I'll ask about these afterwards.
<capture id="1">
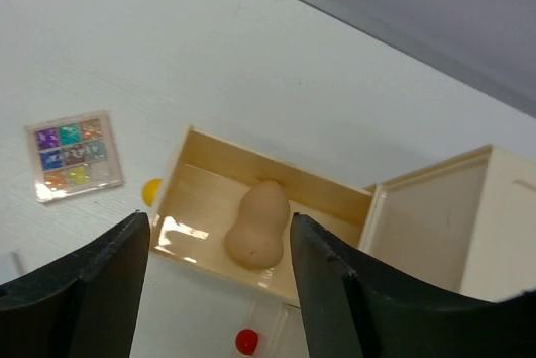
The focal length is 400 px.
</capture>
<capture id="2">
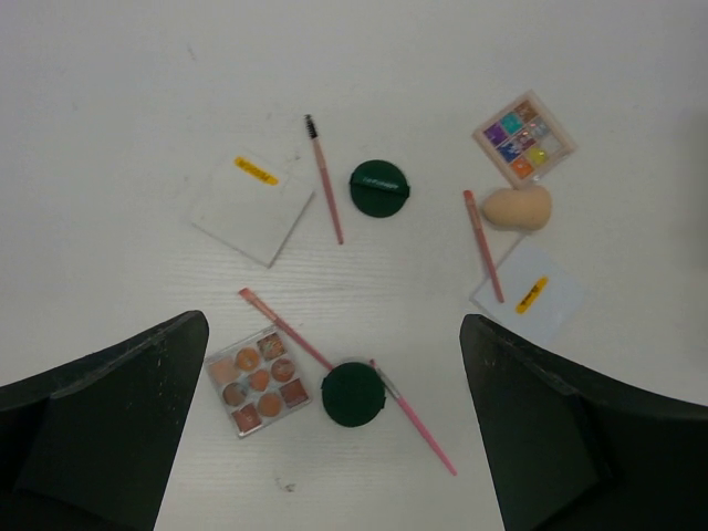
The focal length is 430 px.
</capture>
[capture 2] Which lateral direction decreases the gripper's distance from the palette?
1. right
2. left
1. right
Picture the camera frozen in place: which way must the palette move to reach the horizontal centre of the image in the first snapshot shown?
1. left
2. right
2. right
